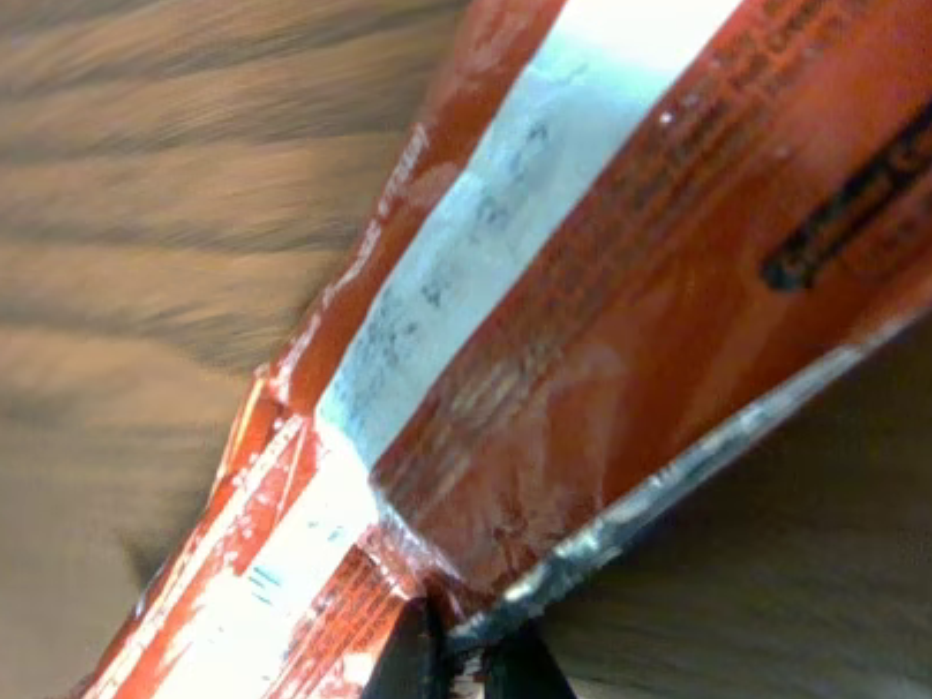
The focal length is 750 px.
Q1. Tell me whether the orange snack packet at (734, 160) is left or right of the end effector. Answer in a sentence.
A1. To bring the tool in line with the orange snack packet at (734, 160), nudge it right.

